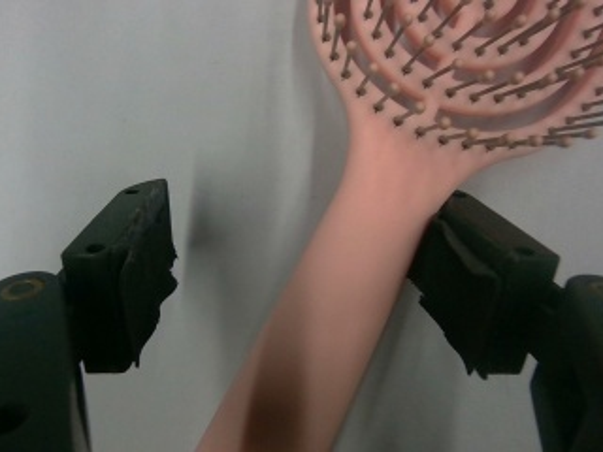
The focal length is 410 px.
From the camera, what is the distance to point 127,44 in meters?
0.106

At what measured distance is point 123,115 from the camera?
0.108 metres

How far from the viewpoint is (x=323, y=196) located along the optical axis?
110 mm

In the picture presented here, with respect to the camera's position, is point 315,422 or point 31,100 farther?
point 31,100

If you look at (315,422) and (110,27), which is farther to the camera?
(110,27)

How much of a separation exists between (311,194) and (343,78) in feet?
0.117

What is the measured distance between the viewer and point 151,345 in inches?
4.56

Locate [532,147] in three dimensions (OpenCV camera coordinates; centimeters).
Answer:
(4.4, -1.5, 8.3)

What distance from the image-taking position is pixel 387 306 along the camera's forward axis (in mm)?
84

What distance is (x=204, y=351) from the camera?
0.380ft

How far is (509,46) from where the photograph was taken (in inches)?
3.10

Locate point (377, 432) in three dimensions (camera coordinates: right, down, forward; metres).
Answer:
(0.021, 0.058, 0.117)

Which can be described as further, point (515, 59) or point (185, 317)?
point (185, 317)

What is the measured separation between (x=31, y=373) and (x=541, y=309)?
0.075 metres

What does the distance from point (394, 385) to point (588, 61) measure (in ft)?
0.285

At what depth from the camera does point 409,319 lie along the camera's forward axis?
114mm

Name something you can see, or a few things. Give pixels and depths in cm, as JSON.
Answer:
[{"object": "hairbrush handle", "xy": [336, 283], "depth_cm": 8.2}]

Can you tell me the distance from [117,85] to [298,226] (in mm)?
63
